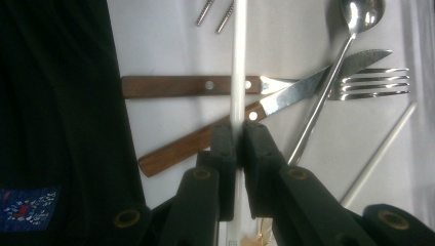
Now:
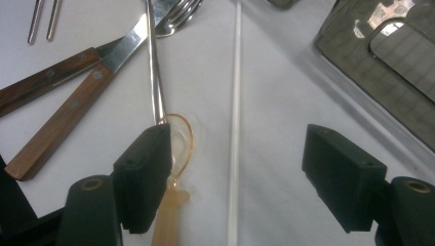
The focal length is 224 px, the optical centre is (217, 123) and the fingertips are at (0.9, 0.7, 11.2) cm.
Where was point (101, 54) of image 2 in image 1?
[263, 89]
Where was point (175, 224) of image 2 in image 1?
out of view
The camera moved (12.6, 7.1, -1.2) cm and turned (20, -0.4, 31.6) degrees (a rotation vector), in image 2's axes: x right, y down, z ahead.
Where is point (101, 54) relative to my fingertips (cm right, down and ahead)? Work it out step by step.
In image 1: (263, 89)
Lens distortion: small
Without the rotation = (263, 89) rotated by (-20, 0.4, -31.6) degrees = (261, 144)
Disparity in x = 261 − 101 = 160 px
Pixels from centre = 261 − 217 = 44 px
Depth = (focal length × move right − pixels from centre × move ahead) ÷ disparity = (224 × 12.6 − 44 × (-1.2)) ÷ 160 = (2822.4 − (-52.8)) ÷ 160 = 2875.2 ÷ 160 = 18.0 cm
Right of the camera = (x − centre x) × depth ÷ focal length = (101 − 217) × 18.0 ÷ 224 = -9.3 cm
Down from the camera = (y − centre y) × depth ÷ focal length = (54 − 123) × 18.0 ÷ 224 = -5.5 cm
From the fingertips = (right, down, depth) − fingertips = (-9.3, -5.5, 18.0) − (0.9, 0.7, 11.2) = (-10.2, -6.2, 6.8) cm
Is that point where the fingertips would close? no
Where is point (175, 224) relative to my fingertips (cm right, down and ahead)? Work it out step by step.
In image 1: out of view, so can't triangulate
Estimated depth ≈ 14.1 cm
Right of the camera = (x − centre x) × depth ÷ focal length = (175 − 217) × 14.1 ÷ 224 = -2.6 cm
Down from the camera = (y − centre y) × depth ÷ focal length = (224 − 123) × 14.1 ÷ 224 = 6.4 cm
From the fingertips = (right, down, depth) − fingertips = (-2.6, 6.4, 14.1) − (0.9, 0.7, 11.2) = (-3.5, 5.7, 2.9) cm
Is that point where the fingertips would close? no
